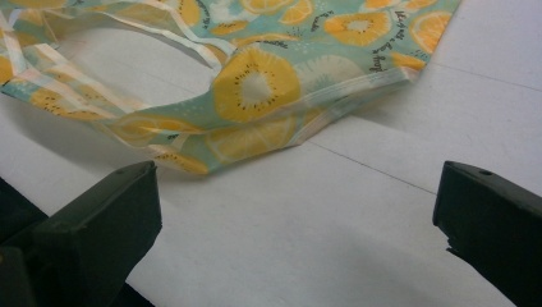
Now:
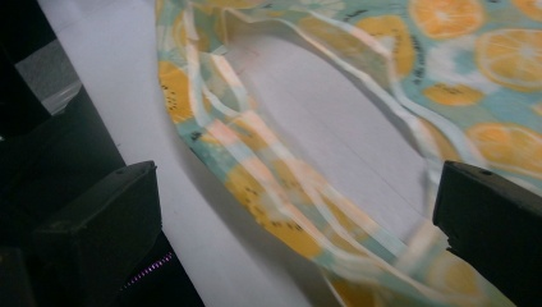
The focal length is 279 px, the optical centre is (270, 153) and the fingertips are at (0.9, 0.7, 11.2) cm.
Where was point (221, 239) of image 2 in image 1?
[63, 168]
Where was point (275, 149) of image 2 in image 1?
[81, 80]
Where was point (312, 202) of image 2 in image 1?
[114, 104]
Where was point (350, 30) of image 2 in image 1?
[143, 1]
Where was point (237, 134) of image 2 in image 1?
[47, 76]
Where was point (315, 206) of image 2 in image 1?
[116, 106]
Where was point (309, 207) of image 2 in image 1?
[112, 107]
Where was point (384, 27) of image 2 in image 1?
out of view
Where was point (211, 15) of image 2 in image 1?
[42, 26]
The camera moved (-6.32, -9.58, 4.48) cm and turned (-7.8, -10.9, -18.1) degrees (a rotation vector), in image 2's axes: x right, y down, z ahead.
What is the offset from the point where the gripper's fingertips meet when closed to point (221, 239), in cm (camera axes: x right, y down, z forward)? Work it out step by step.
Same point in image 1: (63, 168)
Lens distortion: small
With the camera's turn undone = (63, 168) rotated by (7.8, 10.9, 18.1) degrees = (143, 80)
Parallax in y = 80 - 239 = -159 px
Pixels from centre = 80 - 153 = -73 px
Depth = (focal length · move down - pixels from centre · move ahead) / parallax = (279 · (-9.58) - (-73) · 4.48) / (-159) = (-2672.82 - (-327.04)) / (-159) = -2345.78 / (-159) = 14.8 cm
Right of the camera = (x - centre x) · depth / focal length = (221 - 270) · 14.8 / 279 = -2.6 cm
Down from the camera = (y - centre y) · depth / focal length = (239 - 153) · 14.8 / 279 = 4.6 cm
From the fingertips = (right, down, depth) - fingertips = (-2.6, 4.6, 14.8) - (0.9, 0.7, 11.2) = (-3.5, 3.9, 3.6) cm
Would closing now pinch that exact spot? no
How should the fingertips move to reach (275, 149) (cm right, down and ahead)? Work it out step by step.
Same point in image 1: (81, 80)
Lens distortion: small
With the camera's turn undone = (81, 80) rotated by (7.8, 10.9, 18.1) degrees = (177, 1)
Parallax in y = 1 - 149 = -148 px
Pixels from centre = 1 - 153 = -152 px
Depth = (focal length · move down - pixels from centre · move ahead) / parallax = (279 · (-9.58) - (-152) · 4.48) / (-148) = (-2672.82 - (-680.96)) / (-148) = -1991.86 / (-148) = 13.5 cm
Right of the camera = (x - centre x) · depth / focal length = (275 - 270) · 13.5 / 279 = 0.2 cm
Down from the camera = (y - centre y) · depth / focal length = (149 - 153) · 13.5 / 279 = -0.2 cm
From the fingertips = (right, down, depth) - fingertips = (0.2, -0.2, 13.5) - (0.9, 0.7, 11.2) = (-0.7, -0.9, 2.3) cm
Would closing now pinch that exact spot? no
